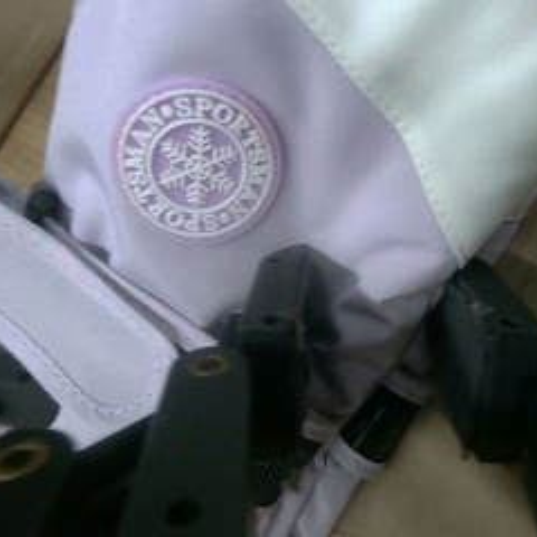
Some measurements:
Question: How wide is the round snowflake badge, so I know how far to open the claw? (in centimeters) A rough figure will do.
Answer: 3 cm

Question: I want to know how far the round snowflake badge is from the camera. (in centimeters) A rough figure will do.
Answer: 9 cm

